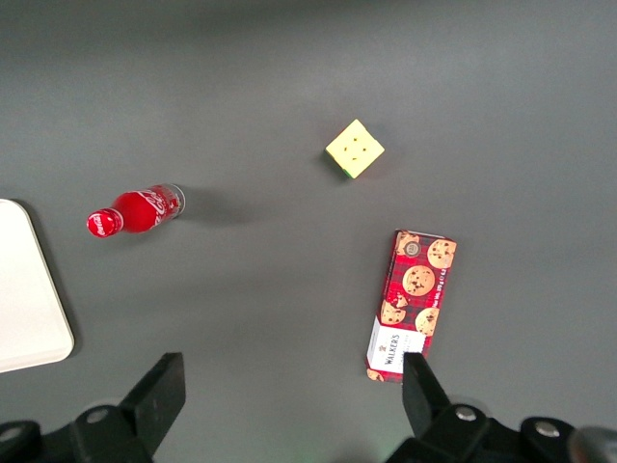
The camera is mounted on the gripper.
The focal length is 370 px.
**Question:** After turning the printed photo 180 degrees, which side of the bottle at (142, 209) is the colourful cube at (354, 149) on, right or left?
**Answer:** left

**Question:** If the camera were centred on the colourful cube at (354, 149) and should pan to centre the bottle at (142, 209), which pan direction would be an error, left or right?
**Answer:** right

